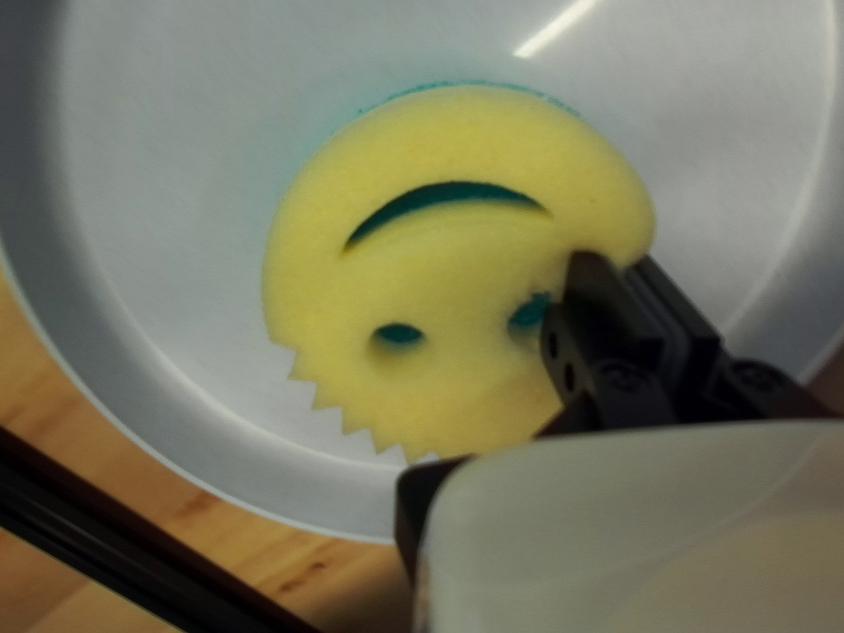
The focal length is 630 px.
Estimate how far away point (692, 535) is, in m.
0.065
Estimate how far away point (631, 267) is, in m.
0.143
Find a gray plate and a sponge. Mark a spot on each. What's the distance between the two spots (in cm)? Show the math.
Gray plate: at (145, 170), depth ≈ 18.1 cm
Sponge: at (453, 259), depth ≈ 14.8 cm
Offset in the image plane ≈ 8.8 cm
Depth offset = 18.1 - 14.8 = 3.3 cm
Total distance = √(offset in the image plane² + depth offset²) = √(8.8² + 3.3²) = 9.4 cm
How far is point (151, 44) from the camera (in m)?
0.165
